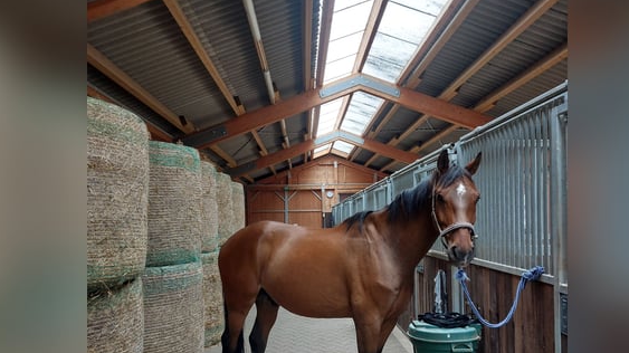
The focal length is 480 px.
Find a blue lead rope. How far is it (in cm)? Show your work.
Position in the image: (514, 305)
Endpoints: (469, 303), (543, 272)
Size in the image = √((543 - 469)² + (303 - 272)²) = 80 px
True size ≈ 48.0 cm
Distance = focal length · true size / size in the image = 480 · 48.0 / 80 = 288.0 cm
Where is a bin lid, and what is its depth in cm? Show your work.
Position in the image: (444, 333)
Endpoints: (408, 332), (480, 334)
Size in the image = √((480 - 408)² + (334 - 332)²) = 72 px
True size ≈ 51.6 cm
Distance = focal length · true size / size in the image = 480 · 51.6 / 72 = 344.0 cm
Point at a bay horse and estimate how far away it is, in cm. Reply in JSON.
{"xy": [341, 277], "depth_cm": 357.3}
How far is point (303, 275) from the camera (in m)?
3.709
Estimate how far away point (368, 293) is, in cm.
344.5
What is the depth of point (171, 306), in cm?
419.5
